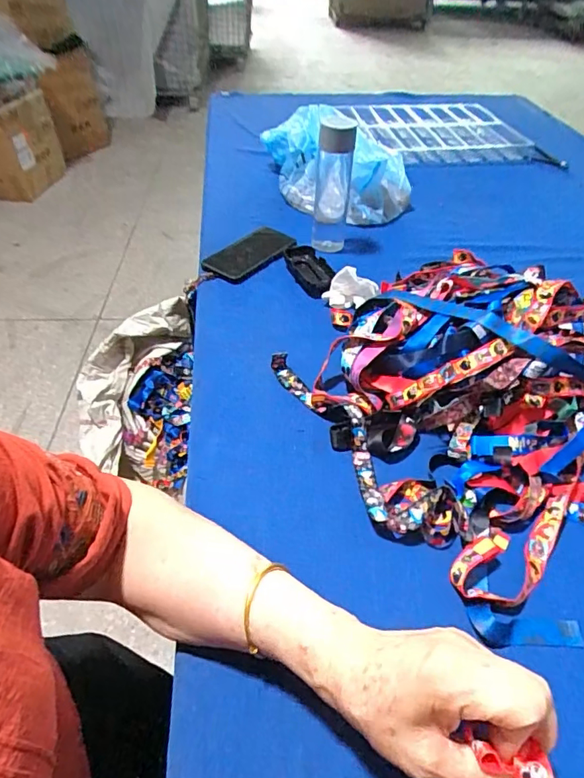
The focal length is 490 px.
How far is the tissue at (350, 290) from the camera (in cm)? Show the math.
Edge pixels: (336, 273), (371, 298)
Real size across the view ≈ 6.3 cm
Size in pixels = √((371 - 336)² + (298 - 273)²) = 43 px
Distance from the camera = focal length · real size / size in pixels = 490 · 6.3 / 43 = 71.8 cm
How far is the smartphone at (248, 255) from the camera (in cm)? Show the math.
Edge pixels: (213, 274), (286, 234)
Real size across the view ≈ 13.7 cm
Size in pixels = √((286 - 213)² + (274 - 234)²) = 83 px
Distance from the camera = focal length · real size / size in pixels = 490 · 13.7 / 83 = 80.9 cm
